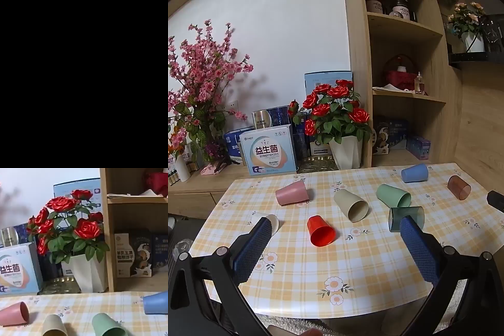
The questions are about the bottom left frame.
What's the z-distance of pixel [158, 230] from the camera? 921 mm.
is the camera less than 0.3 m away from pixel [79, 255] No.
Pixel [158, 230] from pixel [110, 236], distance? 409 mm.
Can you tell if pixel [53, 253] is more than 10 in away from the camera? Yes.
